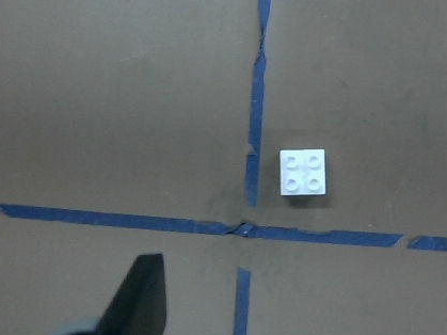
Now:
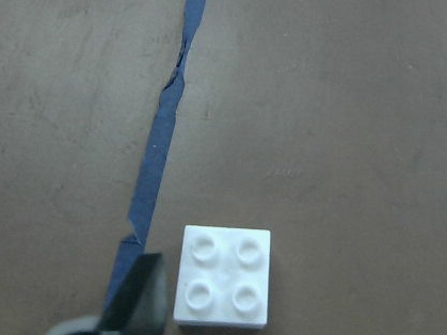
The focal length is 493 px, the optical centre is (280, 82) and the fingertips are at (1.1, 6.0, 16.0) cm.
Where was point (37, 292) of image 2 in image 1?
[211, 183]
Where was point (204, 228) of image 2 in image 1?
[289, 151]
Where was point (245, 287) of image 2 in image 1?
[313, 178]
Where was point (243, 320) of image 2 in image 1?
[313, 193]
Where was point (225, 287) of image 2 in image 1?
[304, 178]
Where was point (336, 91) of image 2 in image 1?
[359, 53]
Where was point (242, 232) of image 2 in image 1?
[309, 151]
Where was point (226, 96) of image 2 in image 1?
[292, 65]
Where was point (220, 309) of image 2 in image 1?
[302, 189]
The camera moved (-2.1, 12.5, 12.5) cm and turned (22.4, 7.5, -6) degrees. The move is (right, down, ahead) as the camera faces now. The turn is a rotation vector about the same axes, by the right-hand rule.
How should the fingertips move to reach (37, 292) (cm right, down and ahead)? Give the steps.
In image 1: (211, 183)
Lens distortion: small
Corrected for the turn = (211, 183) rotated by (-22.4, -7.5, 6) degrees = (100, 408)
Disparity in y = 408 − 292 = 116 px
Pixels from centre = 408 − 82 = 326 px
Depth = (focal length × move down − pixels from centre × move ahead) ÷ disparity = (493 × 12.5 − 326 × 12.5) ÷ 116 = (6162.5 − 4075) ÷ 116 = 2087.5 ÷ 116 = 18.0 cm
Right of the camera = (x − centre x) × depth ÷ focal length = (37 − 280) × 18.0 ÷ 493 = -8.9 cm
Down from the camera = (y − centre y) × depth ÷ focal length = (292 − 82) × 18.0 ÷ 493 = 7.7 cm
From the fingertips = (right, down, depth) − fingertips = (-8.9, 7.7, 18.0) − (1.1, 6.0, 16.0) = (-10.0, 1.7, 2.0) cm
Between the fingers? no
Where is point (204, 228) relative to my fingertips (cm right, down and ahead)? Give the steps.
In image 1: (289, 151)
Lens distortion: small
Corrected for the turn = (289, 151) rotated by (-22.4, -7.5, 6) degrees = (200, 369)
Disparity in y = 369 − 228 = 141 px
Pixels from centre = 369 − 82 = 287 px
Depth = (focal length × move down − pixels from centre × move ahead) ÷ disparity = (493 × 12.5 − 287 × 12.5) ÷ 141 = (6162.5 − 3587.5) ÷ 141 = 2575 ÷ 141 = 18.3 cm
Right of the camera = (x − centre x) × depth ÷ focal length = (204 − 280) × 18.3 ÷ 493 = -2.8 cm
Down from the camera = (y − centre y) × depth ÷ focal length = (228 − 82) × 18.3 ÷ 493 = 5.4 cm
From the fingertips = (right, down, depth) − fingertips = (-2.8, 5.4, 18.3) − (1.1, 6.0, 16.0) = (-3.9, -0.6, 2.3) cm
Between the fingers? no
